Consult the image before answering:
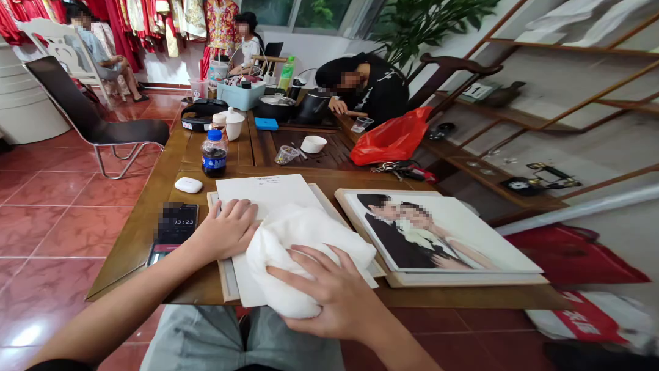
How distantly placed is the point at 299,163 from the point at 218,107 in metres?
0.465

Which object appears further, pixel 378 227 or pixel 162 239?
pixel 378 227

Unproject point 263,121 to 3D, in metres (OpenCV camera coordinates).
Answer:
(-0.256, -0.368, 0.827)

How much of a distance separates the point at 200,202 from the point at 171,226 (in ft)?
0.321

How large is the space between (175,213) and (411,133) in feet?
2.435

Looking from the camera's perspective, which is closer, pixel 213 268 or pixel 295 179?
pixel 213 268

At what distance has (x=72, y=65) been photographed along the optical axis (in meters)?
1.059

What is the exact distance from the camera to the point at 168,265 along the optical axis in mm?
194

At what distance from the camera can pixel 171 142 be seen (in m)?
0.481

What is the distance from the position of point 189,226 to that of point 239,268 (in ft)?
0.475

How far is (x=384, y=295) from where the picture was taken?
41.7 cm

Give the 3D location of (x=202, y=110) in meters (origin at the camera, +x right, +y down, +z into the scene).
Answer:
(-0.481, -0.422, 0.692)

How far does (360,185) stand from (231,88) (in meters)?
0.732

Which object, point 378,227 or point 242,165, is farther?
point 242,165

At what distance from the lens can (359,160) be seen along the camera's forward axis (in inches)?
32.12

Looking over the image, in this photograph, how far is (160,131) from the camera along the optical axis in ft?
3.480

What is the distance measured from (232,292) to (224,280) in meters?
0.024

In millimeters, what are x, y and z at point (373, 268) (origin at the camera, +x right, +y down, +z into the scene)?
(65, 180, 391)

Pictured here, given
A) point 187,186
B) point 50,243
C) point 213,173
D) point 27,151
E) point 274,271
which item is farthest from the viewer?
point 27,151

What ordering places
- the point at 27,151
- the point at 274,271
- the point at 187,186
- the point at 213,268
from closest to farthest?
the point at 274,271 < the point at 213,268 < the point at 187,186 < the point at 27,151

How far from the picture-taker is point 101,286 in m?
0.172

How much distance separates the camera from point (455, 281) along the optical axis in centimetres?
45.7

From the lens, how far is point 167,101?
2.661 m
